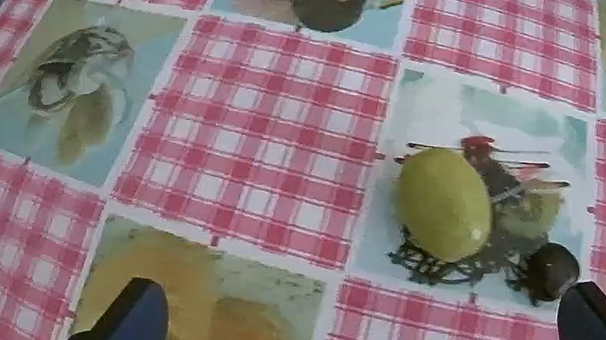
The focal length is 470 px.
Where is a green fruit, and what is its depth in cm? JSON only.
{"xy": [442, 194], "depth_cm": 19.1}
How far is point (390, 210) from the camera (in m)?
0.222
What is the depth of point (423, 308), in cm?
20.2
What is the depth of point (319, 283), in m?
0.203
